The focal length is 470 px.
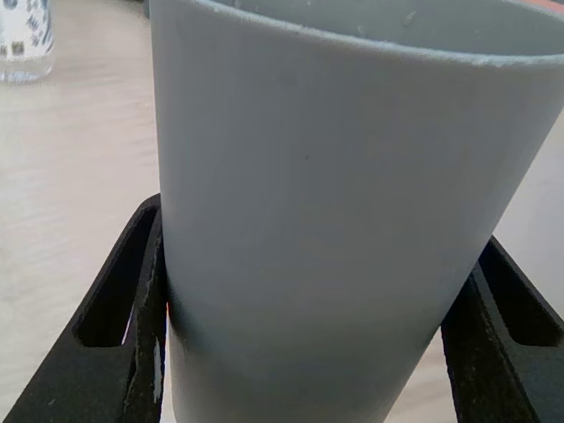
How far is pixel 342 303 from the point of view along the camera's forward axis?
0.258 ft

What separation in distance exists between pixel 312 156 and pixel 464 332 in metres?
0.059

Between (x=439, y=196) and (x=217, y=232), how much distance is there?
0.034 metres

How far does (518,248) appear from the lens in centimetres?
25.4

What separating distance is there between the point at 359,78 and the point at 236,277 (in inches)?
1.59

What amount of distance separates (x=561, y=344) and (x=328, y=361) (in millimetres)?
41

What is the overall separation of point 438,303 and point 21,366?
0.612 feet

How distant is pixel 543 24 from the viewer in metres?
0.090

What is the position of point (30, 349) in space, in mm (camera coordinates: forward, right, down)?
(204, -114, 63)

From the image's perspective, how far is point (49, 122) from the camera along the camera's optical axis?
37.3 centimetres

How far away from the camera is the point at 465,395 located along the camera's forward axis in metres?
0.094

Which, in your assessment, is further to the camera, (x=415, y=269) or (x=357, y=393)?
(x=357, y=393)

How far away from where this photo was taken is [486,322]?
0.291 feet

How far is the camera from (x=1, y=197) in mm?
285

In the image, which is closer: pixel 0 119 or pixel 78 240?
pixel 78 240

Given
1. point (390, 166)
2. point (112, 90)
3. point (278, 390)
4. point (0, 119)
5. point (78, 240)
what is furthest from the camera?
point (112, 90)

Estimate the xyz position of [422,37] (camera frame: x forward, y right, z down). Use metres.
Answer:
(0.115, 0.034, -0.042)

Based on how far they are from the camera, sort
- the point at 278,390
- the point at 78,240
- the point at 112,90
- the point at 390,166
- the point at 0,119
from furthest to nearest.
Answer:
the point at 112,90 > the point at 0,119 > the point at 78,240 > the point at 278,390 > the point at 390,166

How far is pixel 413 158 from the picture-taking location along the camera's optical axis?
0.062 m

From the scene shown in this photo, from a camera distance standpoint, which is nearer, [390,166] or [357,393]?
[390,166]

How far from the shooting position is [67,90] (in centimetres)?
42.4

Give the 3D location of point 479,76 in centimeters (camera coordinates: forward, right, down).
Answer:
(5.6, 2.3, -1.6)

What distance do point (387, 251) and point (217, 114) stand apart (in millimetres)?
32
